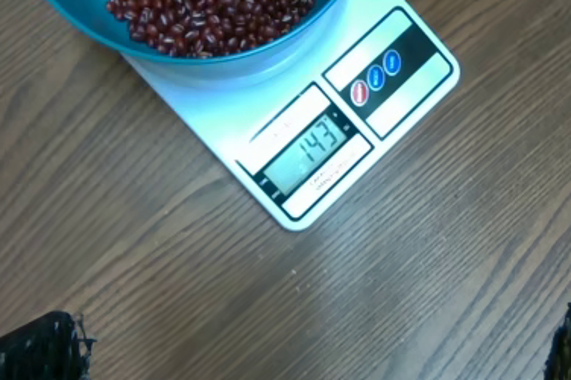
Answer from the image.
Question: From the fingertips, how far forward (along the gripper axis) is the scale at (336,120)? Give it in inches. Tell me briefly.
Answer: Something like 8.4 inches.

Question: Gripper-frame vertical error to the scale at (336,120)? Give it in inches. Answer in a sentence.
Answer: In gripper coordinates, the vertical correction needed to align with the scale at (336,120) is 1.4 inches down.

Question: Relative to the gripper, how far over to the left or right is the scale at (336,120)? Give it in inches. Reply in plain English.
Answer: 0.3 inches to the right to line up with the scale at (336,120).

